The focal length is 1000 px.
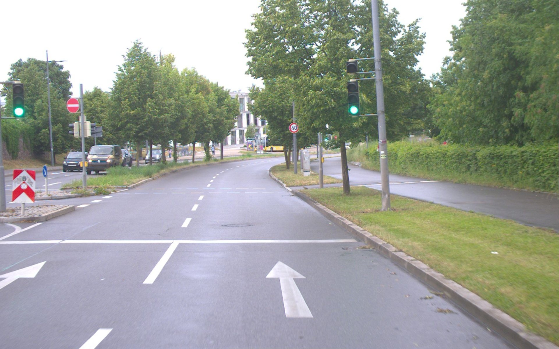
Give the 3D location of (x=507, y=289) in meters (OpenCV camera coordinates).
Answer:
(2.22, 1.14, 9.62)

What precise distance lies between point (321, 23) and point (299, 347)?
23.5 meters

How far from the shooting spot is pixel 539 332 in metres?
7.59

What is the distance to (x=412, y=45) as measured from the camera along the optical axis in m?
30.3

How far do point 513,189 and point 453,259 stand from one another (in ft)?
51.4

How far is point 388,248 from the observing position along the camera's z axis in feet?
49.4

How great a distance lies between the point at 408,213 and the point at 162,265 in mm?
9163

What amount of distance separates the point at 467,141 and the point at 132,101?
26172 millimetres

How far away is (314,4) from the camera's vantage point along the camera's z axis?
30955mm

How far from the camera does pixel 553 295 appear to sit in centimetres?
930

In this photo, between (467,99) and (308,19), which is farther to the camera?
(467,99)

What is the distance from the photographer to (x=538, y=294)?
9.47m

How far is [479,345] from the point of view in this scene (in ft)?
24.8

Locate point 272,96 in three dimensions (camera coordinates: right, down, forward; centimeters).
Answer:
(-37, -493, 6662)

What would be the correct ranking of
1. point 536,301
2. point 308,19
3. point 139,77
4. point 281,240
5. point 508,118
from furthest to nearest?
point 139,77, point 508,118, point 308,19, point 281,240, point 536,301

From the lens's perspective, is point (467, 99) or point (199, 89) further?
point (199, 89)

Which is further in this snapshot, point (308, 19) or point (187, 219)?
point (308, 19)

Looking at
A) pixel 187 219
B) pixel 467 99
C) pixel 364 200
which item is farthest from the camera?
pixel 467 99

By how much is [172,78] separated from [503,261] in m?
57.6

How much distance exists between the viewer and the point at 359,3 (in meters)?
30.1

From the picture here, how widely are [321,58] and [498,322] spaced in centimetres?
2186

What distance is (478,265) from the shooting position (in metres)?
11.6

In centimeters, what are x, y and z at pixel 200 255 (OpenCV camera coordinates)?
(-108, 119, 1402)
